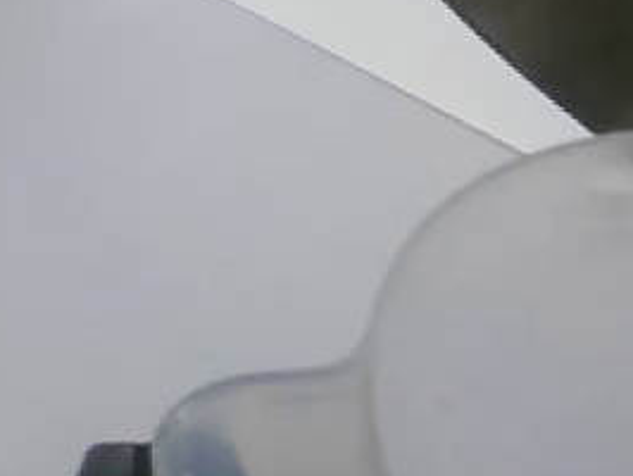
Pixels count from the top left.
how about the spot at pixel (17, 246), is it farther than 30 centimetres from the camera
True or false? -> True.
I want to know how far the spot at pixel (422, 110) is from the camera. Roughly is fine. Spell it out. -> Fifty-two centimetres.
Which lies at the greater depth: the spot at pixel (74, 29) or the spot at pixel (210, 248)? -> The spot at pixel (74, 29).
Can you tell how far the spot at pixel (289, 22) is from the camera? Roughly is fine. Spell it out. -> Fifty-seven centimetres.
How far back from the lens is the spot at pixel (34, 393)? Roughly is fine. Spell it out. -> Fifty-three centimetres.
